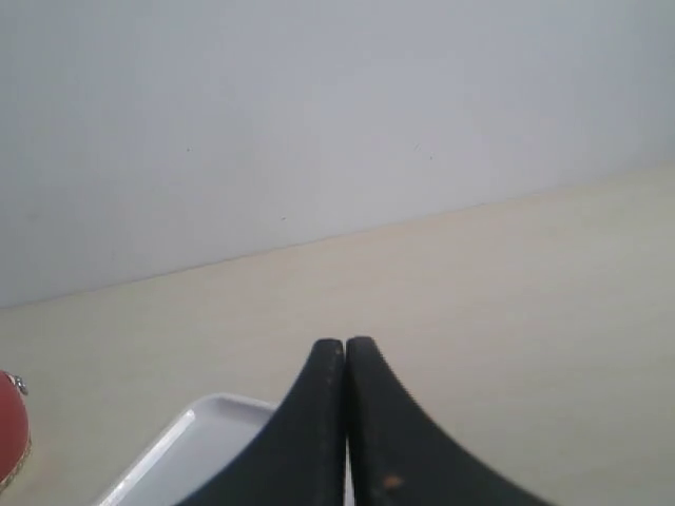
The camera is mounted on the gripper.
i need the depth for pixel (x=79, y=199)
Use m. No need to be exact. 0.67 m
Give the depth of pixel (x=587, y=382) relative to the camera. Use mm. 377 mm
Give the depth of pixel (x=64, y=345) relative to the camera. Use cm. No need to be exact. 62 cm
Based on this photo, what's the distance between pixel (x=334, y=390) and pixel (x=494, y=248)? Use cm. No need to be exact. 52 cm
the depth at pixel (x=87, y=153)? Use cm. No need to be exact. 64 cm
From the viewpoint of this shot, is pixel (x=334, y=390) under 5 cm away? no
